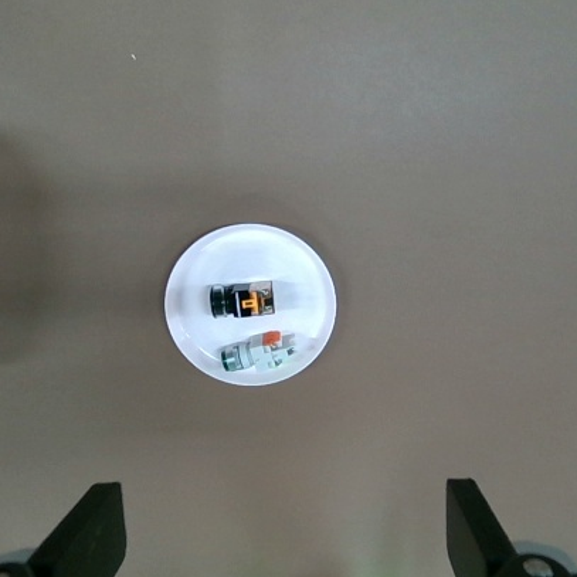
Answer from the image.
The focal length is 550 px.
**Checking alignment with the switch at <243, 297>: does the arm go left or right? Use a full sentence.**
In this image, the switch at <243, 297> sits on the gripper's left.

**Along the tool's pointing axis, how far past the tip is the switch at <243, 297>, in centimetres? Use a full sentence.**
The along-axis distance from the fingertips to the switch at <243, 297> works out to 41.4 cm.

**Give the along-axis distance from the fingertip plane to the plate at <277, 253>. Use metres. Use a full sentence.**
Ignoring sideways offset, the plate at <277, 253> is ahead of the fingertips along the gripper's axis by 0.437 m.

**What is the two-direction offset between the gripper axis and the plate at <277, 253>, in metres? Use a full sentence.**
The alignment correction needed for the plate at <277, 253> in the gripper frame is 0.032 m to the left and 0.051 m up.

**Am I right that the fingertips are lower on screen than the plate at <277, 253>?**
Yes.

